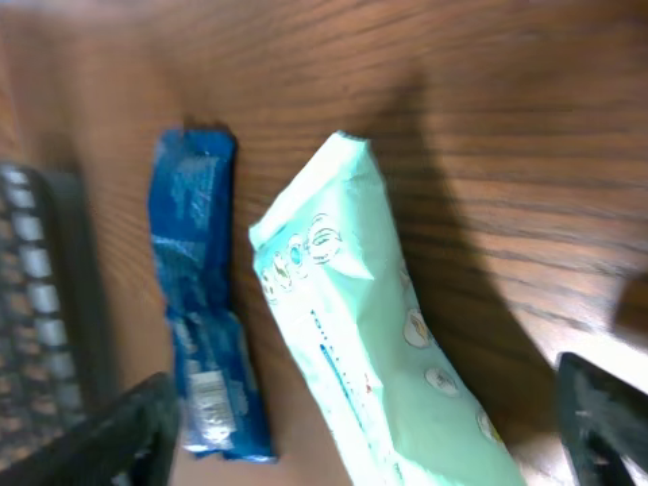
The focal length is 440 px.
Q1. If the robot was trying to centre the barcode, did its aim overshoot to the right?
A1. yes

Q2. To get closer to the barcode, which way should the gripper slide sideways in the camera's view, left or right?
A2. left

